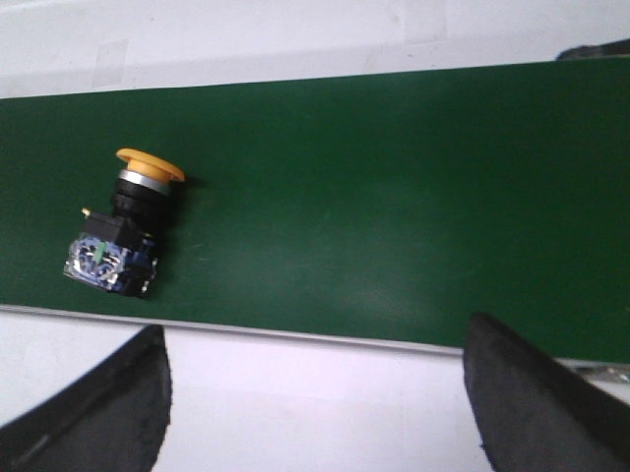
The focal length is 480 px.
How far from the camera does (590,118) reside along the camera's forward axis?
24.1cm

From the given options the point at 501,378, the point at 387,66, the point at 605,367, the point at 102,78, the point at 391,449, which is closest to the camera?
the point at 501,378

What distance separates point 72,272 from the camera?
0.257 meters

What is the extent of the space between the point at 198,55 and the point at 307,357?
26.0cm

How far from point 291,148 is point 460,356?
0.508ft

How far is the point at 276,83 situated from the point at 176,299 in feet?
0.461

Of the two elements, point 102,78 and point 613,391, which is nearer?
point 613,391

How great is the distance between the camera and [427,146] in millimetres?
258

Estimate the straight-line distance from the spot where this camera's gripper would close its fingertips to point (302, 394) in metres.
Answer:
0.201

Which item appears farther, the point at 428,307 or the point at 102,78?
the point at 102,78

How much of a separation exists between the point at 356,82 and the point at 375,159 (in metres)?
0.051

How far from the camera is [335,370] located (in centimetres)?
30.2

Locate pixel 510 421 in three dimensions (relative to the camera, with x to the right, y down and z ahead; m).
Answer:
(0.037, 0.037, 0.093)

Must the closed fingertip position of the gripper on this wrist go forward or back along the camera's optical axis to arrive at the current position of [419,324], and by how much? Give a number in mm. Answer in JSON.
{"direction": "forward", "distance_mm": 113}

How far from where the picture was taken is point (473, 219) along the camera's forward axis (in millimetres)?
240

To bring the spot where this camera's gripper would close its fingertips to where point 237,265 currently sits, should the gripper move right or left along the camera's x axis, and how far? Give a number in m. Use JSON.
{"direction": "left", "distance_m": 0.045}

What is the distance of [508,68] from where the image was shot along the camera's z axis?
0.259 meters

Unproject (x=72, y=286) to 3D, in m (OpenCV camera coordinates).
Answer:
(-0.146, 0.036, 0.288)

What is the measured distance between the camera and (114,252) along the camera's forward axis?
0.832ft

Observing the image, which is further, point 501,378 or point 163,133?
point 163,133

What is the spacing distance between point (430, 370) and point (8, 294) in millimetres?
259

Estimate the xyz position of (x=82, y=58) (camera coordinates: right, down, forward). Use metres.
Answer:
(-0.211, -0.149, 0.434)

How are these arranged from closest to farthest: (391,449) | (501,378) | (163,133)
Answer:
1. (501,378)
2. (391,449)
3. (163,133)

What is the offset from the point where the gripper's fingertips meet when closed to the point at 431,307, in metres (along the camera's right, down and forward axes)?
(0.053, 0.007, 0.114)

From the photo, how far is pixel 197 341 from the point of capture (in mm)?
335

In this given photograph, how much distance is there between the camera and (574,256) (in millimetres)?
223

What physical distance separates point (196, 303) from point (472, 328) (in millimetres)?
188
